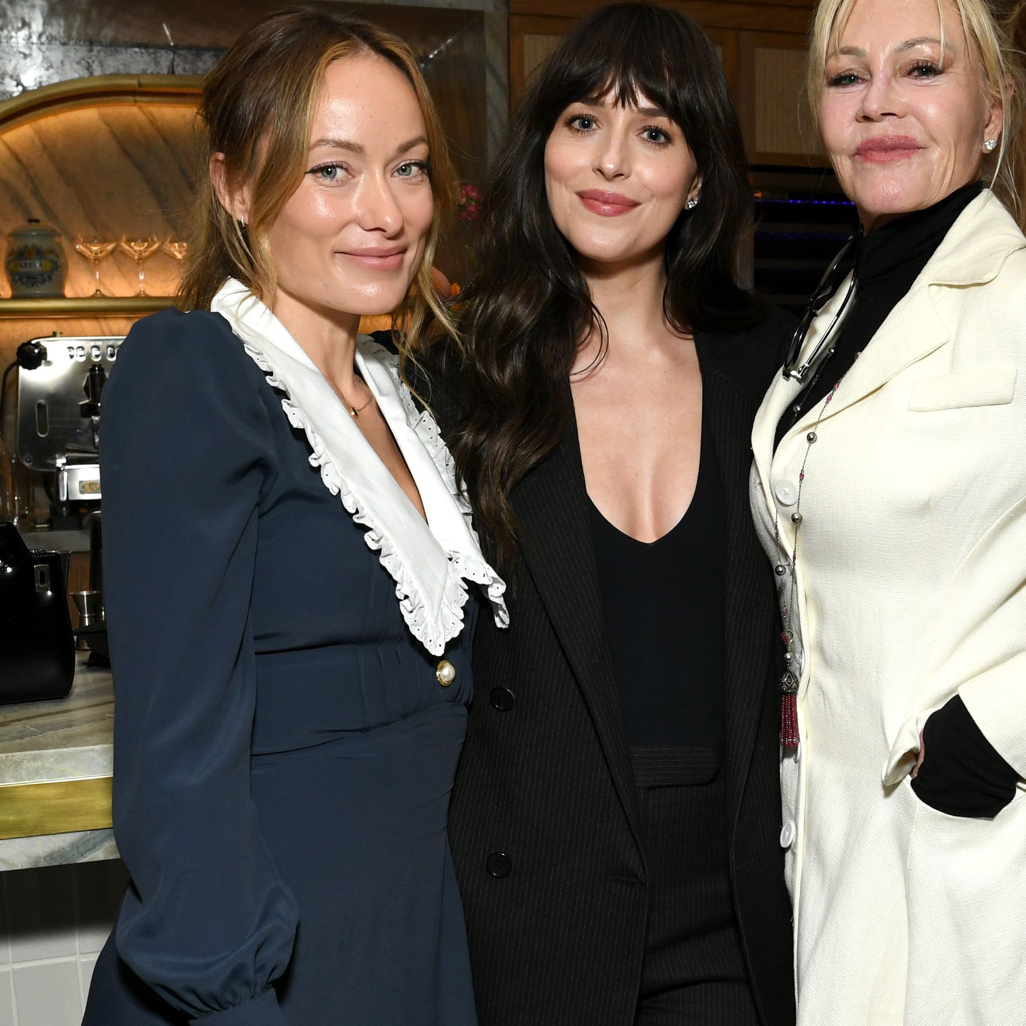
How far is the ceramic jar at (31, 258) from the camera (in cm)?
484.0
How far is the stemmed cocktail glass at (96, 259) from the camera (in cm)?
498.4
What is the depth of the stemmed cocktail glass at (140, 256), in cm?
503.1
